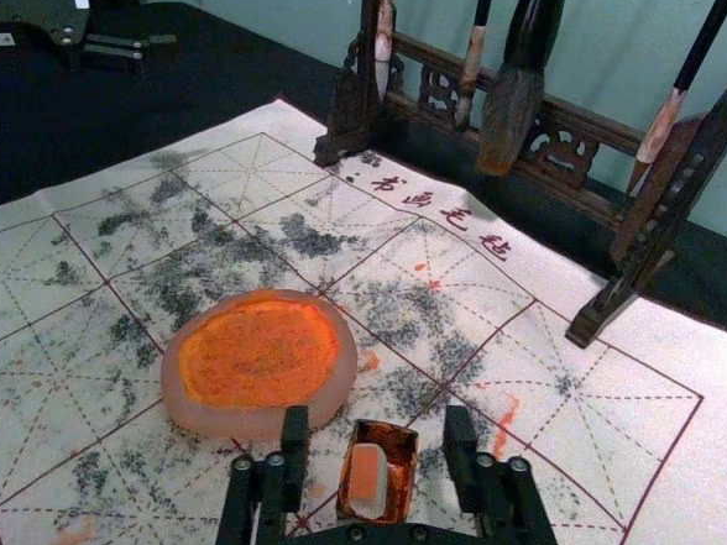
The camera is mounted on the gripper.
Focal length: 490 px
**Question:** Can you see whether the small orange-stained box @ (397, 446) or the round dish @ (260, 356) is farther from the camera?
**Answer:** the round dish

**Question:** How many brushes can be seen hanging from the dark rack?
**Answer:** Four brushes are hanging from the rack.

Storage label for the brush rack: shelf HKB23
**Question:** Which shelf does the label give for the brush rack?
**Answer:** Shelf HKB23

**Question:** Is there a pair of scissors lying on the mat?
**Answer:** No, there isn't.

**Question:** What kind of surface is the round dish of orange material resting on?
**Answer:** It rests on a white mat with dark red grid lines and dark ink smudges.

